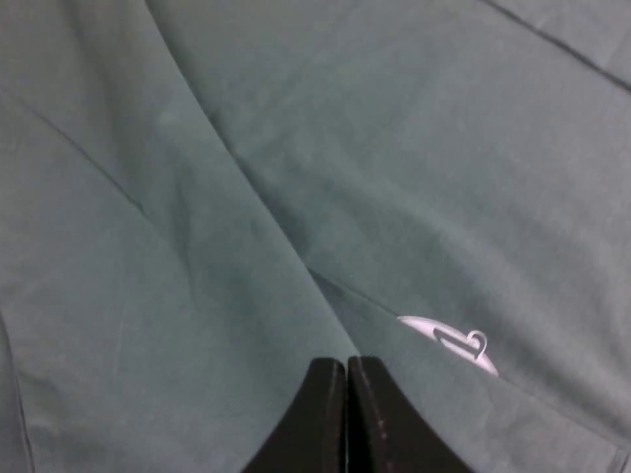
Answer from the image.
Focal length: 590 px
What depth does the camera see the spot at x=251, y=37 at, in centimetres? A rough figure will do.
34
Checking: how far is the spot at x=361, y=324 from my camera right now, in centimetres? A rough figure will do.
27
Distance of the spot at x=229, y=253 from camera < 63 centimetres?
yes
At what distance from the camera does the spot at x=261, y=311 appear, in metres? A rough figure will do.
0.27
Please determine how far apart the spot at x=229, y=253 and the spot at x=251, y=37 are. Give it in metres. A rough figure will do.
0.14
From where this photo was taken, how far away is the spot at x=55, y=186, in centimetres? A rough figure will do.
31
